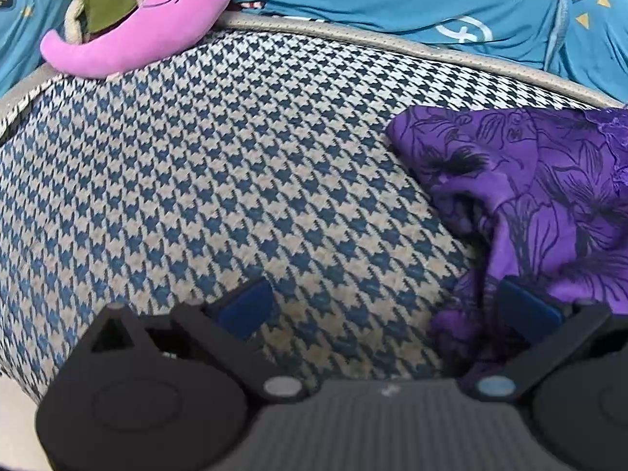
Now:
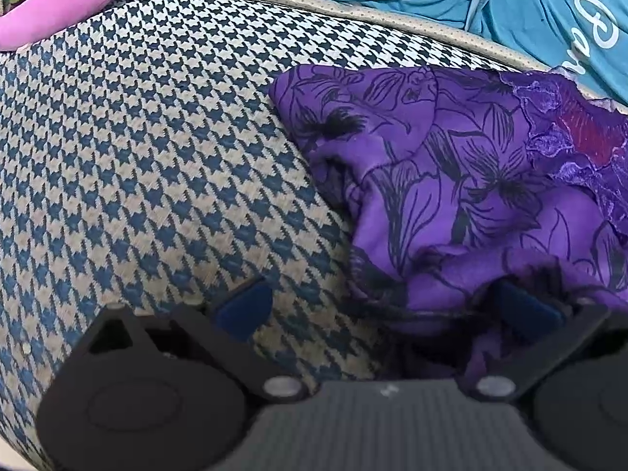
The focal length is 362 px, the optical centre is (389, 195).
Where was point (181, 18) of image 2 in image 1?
[279, 57]
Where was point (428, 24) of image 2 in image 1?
[512, 66]
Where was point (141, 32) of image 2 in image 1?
[240, 69]
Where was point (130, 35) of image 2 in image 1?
[228, 71]
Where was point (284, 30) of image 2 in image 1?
[384, 72]
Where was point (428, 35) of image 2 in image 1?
[513, 76]
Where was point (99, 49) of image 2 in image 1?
[198, 82]
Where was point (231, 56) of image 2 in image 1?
[338, 96]
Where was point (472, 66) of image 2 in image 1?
[555, 105]
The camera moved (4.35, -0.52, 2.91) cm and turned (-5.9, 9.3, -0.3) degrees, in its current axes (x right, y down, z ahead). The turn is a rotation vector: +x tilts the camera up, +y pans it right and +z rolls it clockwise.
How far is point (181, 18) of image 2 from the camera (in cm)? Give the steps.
In image 1: (279, 57)
Lens distortion: too large to triangulate
Depth by eye ≈ 32.7 cm
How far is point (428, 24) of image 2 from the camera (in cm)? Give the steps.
In image 1: (512, 66)
Lens distortion: too large to triangulate
Depth by eye ≈ 40.7 cm
